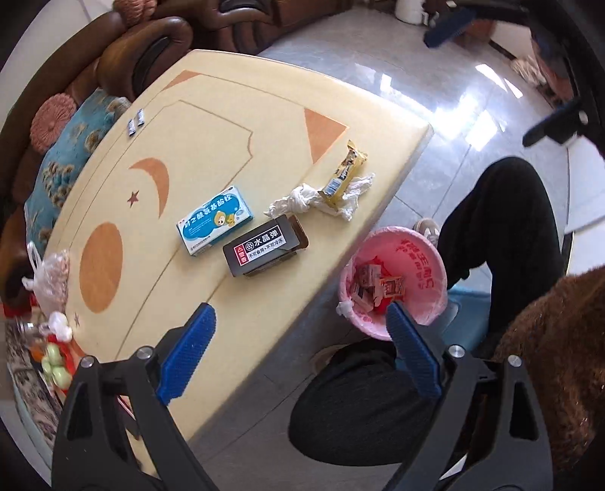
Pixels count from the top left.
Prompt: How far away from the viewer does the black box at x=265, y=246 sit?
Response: 30.2 cm.

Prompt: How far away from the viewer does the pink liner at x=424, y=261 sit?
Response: 53.9 cm.

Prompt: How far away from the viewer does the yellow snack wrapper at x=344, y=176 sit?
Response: 30.6 cm.

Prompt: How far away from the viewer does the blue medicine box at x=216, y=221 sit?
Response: 32.5 cm.

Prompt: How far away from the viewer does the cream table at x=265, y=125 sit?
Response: 38.5 cm.

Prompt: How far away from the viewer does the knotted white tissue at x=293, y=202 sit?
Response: 30.9 cm.

